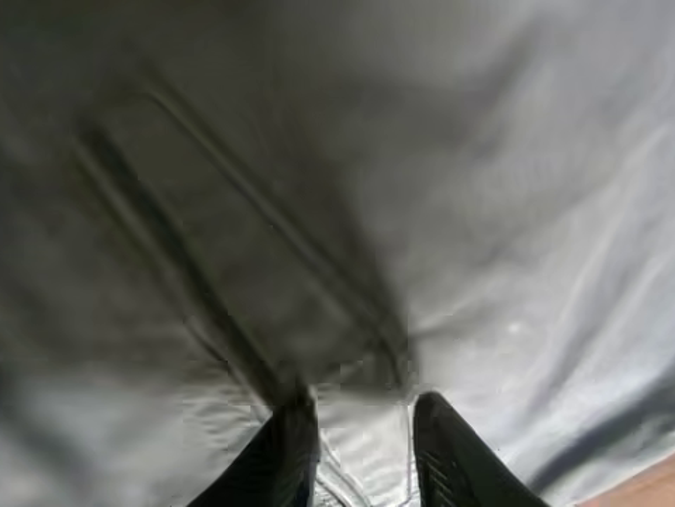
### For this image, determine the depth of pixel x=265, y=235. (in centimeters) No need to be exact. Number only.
9

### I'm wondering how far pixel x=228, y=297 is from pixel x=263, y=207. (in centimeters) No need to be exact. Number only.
2

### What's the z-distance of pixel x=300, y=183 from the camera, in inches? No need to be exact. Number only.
4

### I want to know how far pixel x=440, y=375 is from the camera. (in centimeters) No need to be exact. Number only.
12

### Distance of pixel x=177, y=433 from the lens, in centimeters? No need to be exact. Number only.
11

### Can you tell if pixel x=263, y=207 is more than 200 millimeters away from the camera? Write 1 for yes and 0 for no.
0

